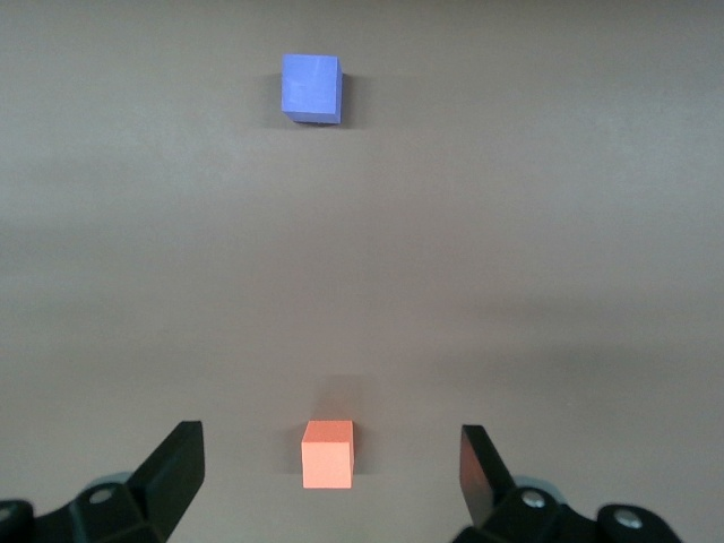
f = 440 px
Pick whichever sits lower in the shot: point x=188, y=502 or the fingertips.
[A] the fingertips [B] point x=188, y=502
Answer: B
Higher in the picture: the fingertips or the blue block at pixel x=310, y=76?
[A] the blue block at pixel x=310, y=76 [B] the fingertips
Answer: A
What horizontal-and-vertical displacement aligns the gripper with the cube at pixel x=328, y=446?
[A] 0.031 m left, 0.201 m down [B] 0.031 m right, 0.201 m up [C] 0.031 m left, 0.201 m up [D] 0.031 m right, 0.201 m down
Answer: A
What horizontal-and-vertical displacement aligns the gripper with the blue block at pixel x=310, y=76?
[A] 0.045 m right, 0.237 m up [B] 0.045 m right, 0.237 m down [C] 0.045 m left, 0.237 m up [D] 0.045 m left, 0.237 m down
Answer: C
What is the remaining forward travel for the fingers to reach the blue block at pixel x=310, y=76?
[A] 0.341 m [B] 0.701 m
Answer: A
